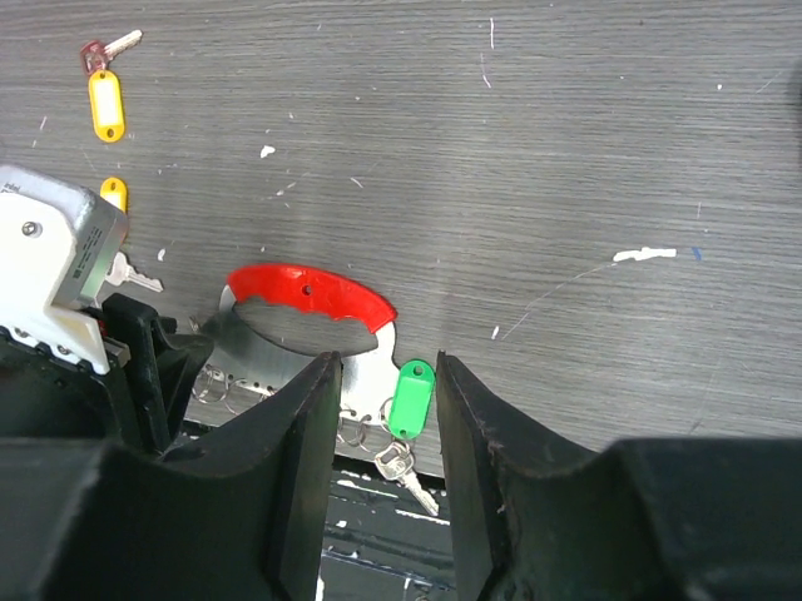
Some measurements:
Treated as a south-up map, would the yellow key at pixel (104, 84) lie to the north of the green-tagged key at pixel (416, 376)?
no
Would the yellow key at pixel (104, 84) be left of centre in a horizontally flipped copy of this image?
no
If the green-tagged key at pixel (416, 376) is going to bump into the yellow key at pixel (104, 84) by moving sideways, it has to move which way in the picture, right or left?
left
